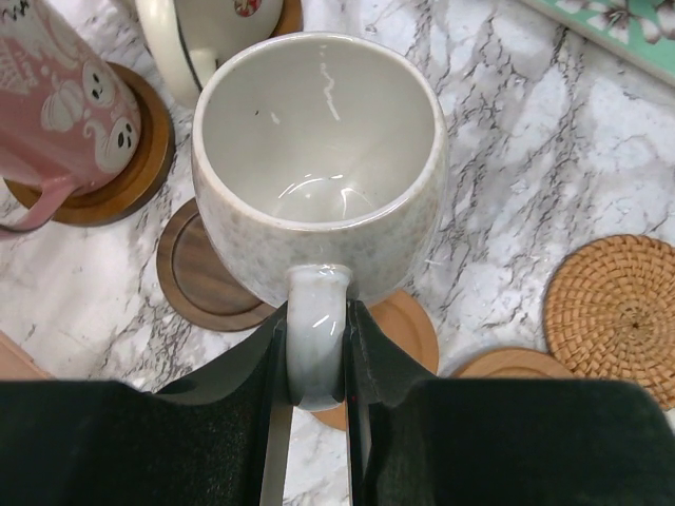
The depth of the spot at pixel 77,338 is 254 millimetres.
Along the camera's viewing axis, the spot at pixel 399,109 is 146 millimetres out.
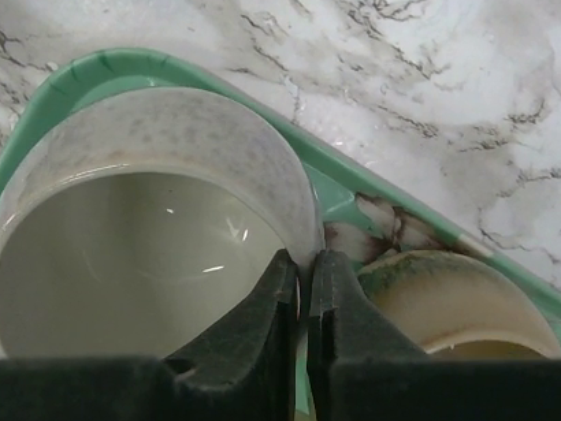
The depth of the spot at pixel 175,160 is 126 millimetres.
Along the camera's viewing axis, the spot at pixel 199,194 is 185 millimetres out.
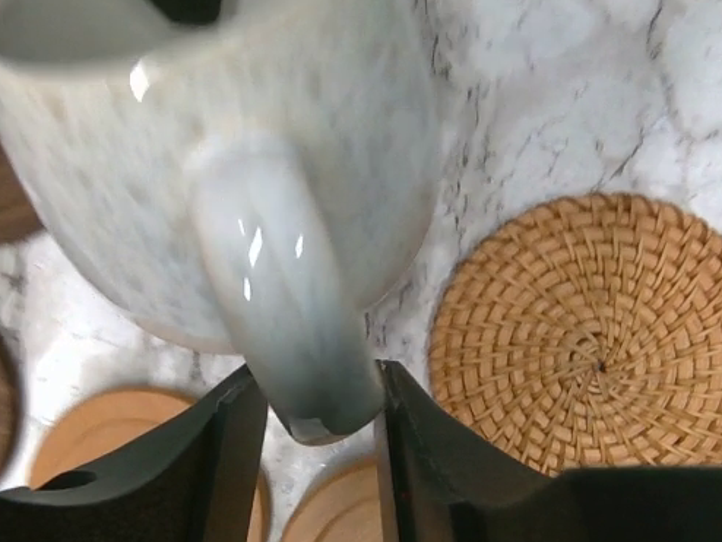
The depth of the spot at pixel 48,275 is 205 millimetres.
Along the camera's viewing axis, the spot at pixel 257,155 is 89 millimetres out.
